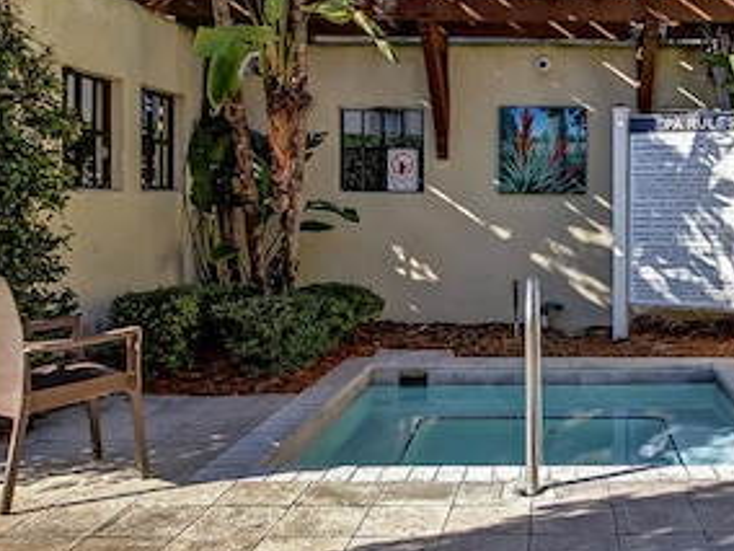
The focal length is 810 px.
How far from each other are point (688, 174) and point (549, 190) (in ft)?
6.08

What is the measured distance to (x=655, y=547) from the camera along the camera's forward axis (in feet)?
11.7

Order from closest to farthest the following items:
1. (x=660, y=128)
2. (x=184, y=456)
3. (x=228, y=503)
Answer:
(x=228, y=503)
(x=184, y=456)
(x=660, y=128)

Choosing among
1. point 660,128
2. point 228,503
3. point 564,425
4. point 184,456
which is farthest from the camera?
point 660,128

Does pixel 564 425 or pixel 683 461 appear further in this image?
pixel 564 425

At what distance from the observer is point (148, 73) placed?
832 centimetres

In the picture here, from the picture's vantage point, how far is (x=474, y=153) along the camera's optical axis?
958cm

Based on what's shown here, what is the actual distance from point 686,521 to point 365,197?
22.1ft

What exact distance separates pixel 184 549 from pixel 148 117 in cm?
563

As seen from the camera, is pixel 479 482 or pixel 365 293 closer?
pixel 479 482

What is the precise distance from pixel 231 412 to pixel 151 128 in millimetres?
3580

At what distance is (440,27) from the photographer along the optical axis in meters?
8.65

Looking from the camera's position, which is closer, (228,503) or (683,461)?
(228,503)

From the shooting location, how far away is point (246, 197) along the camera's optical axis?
789 centimetres

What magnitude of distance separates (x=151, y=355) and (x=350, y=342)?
213 cm

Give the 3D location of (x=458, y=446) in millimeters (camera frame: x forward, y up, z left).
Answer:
(6484, -1320, -749)

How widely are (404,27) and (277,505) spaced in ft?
21.0

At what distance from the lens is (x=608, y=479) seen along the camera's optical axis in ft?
14.7

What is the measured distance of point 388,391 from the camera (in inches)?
300

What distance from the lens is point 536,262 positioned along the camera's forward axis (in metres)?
9.55

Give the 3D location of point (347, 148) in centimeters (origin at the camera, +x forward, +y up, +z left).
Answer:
(1004, 156, 20)

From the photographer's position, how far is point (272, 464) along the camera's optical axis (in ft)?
17.0

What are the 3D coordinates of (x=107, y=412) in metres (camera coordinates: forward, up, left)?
(6.61, -0.96, 1.81)
